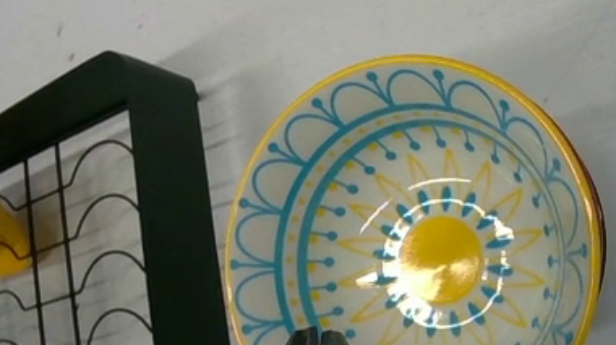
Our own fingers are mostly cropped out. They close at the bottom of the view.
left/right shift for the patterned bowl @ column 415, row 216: right by 3.3 cm
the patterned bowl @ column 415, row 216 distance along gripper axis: 7.9 cm
